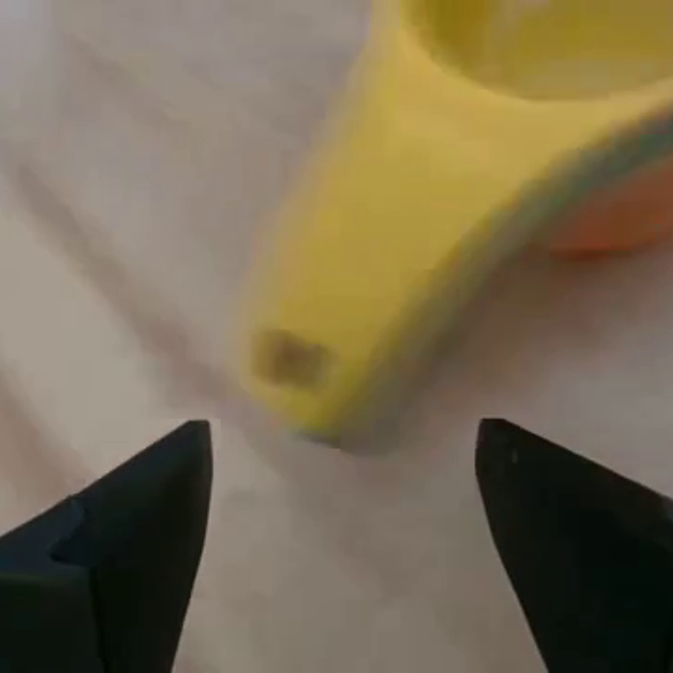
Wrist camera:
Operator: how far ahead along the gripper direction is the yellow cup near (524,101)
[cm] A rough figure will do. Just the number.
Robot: 1
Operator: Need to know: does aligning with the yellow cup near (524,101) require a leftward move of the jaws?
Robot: No
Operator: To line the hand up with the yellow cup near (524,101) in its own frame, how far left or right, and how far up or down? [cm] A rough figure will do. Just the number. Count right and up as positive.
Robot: (3, 6)
